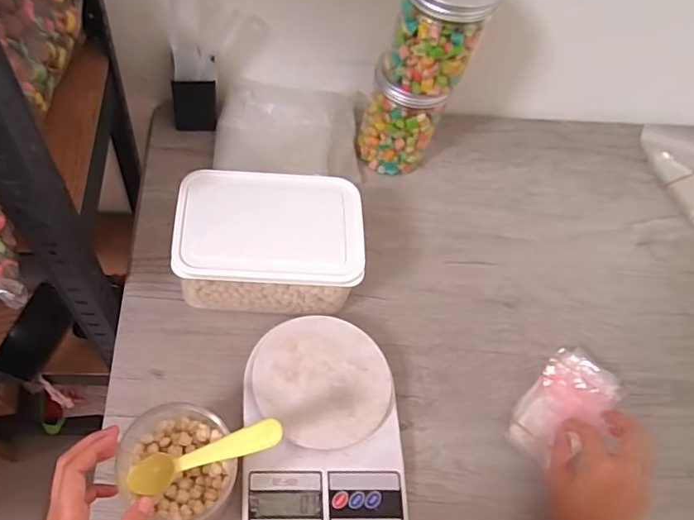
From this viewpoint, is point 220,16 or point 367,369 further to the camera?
point 220,16

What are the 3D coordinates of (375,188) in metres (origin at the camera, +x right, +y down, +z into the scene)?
(0.031, -0.088, 0.692)

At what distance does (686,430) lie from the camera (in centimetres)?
58.6

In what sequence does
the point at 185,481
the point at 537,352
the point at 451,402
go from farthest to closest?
the point at 537,352
the point at 451,402
the point at 185,481

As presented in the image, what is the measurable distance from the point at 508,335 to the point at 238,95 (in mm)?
434

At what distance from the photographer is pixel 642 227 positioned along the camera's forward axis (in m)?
0.740

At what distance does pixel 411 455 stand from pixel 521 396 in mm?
132

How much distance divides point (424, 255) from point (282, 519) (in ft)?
1.129

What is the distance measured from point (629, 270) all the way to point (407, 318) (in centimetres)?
29.5

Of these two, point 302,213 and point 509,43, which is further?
point 509,43

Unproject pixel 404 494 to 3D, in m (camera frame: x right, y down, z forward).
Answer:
(0.051, 0.217, 0.481)

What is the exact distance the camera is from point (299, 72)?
2.315 feet

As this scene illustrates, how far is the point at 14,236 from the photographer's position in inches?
16.08

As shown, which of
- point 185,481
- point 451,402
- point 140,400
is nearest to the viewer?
point 185,481

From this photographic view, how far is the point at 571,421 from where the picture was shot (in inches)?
20.52

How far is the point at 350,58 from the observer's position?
705 mm

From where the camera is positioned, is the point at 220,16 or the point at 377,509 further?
the point at 220,16

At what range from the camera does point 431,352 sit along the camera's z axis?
1.922 feet

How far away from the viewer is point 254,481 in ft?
1.490

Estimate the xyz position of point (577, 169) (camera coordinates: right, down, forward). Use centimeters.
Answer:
(30.2, -11.7, 77.9)

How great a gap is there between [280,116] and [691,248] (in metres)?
0.537

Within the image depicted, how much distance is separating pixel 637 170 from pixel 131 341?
696 millimetres

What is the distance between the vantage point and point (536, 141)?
0.793 meters
